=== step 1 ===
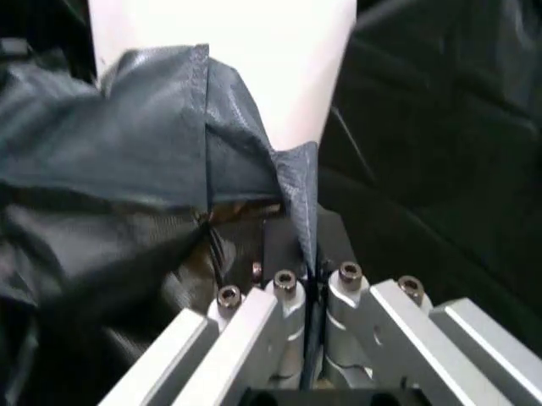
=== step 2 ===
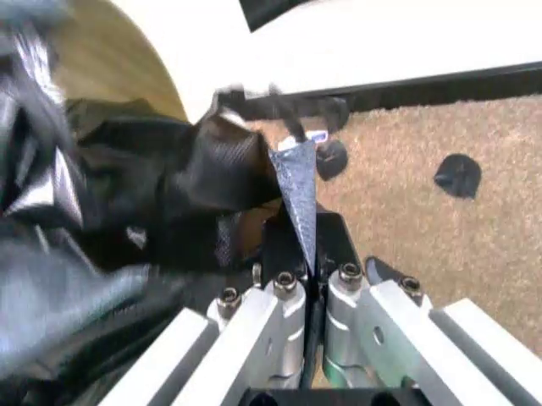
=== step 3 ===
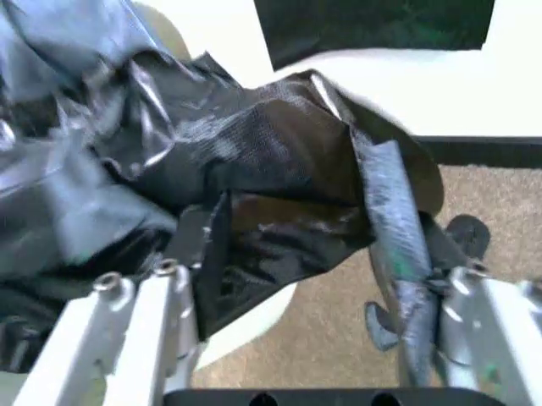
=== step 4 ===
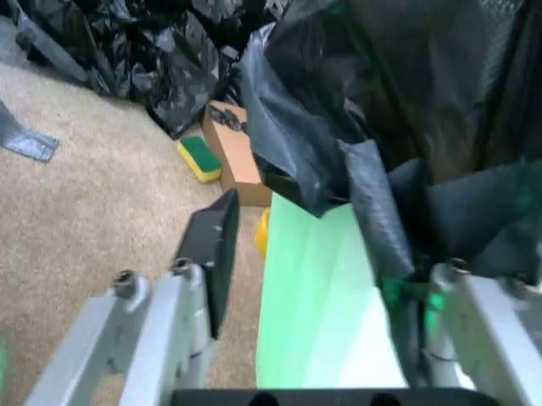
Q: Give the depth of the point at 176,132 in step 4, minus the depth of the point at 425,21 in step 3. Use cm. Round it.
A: 37 centimeters
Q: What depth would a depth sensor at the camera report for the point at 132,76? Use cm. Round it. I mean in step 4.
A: about 70 centimeters
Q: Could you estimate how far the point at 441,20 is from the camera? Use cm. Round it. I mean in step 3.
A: about 35 centimeters
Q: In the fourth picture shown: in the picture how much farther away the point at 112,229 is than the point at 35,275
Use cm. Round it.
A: about 10 centimeters
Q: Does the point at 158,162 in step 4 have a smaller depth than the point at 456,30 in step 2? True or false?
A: false
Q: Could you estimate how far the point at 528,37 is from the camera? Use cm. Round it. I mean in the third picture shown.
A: about 36 centimeters
